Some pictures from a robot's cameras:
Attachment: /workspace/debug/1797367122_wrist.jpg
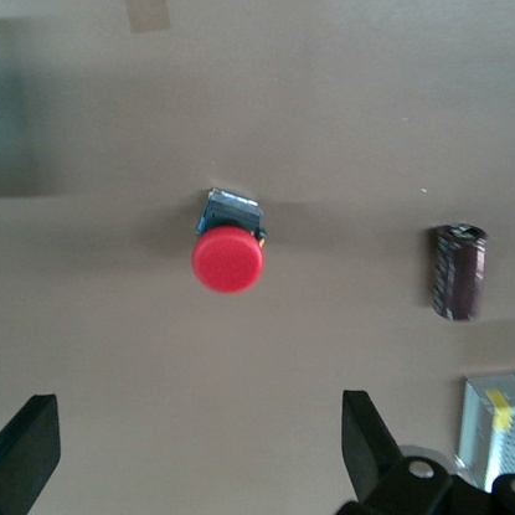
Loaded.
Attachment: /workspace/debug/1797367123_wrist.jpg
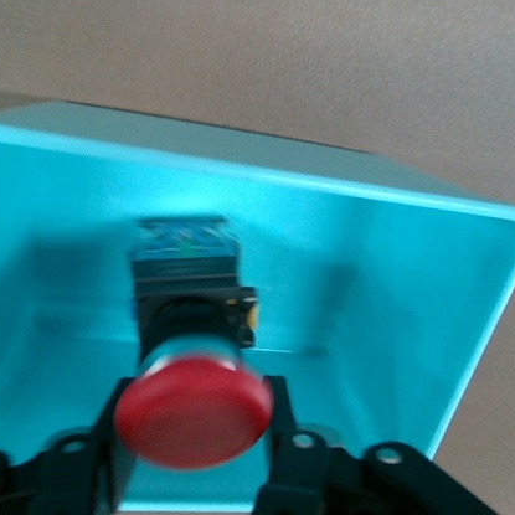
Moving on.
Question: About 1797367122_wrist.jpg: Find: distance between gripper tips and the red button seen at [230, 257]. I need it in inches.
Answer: Around 4.0 inches, I'd say.

